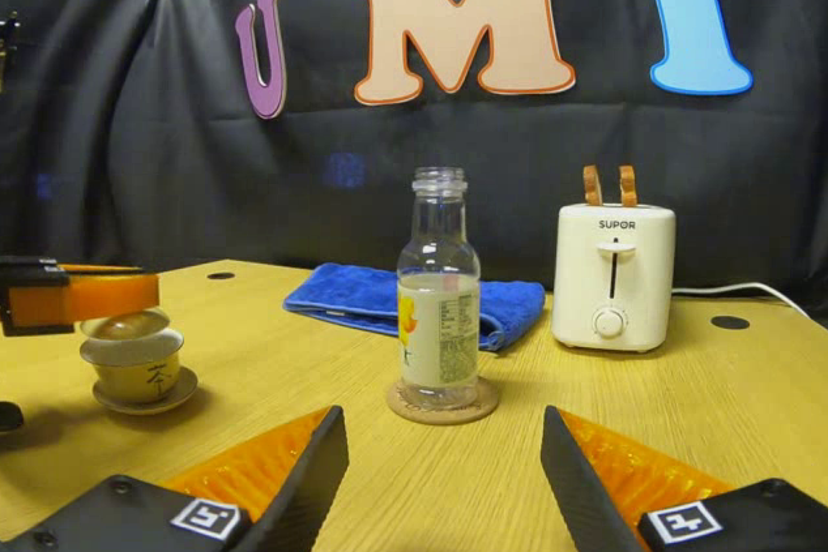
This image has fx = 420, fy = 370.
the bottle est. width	54 millimeters
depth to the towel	533 millimeters
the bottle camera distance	278 millimeters
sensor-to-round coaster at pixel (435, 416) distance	281 millimeters
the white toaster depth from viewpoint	368 millimeters
